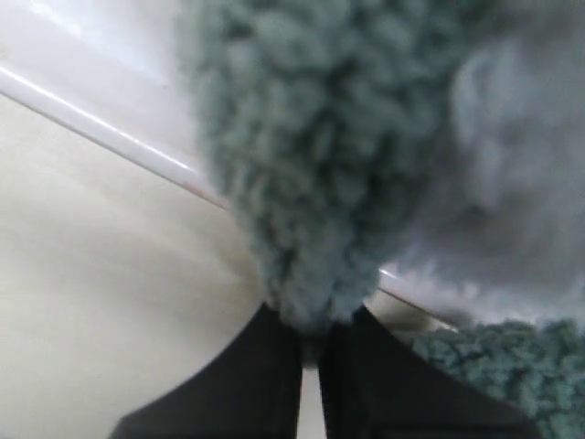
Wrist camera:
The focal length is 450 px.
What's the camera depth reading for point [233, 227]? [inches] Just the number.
5.0
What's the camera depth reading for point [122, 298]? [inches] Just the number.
4.8
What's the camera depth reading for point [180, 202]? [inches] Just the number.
4.9
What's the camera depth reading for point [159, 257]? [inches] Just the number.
4.8
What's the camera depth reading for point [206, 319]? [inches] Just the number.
5.0
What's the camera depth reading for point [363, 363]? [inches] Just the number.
2.9
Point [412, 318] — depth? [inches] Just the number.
5.4
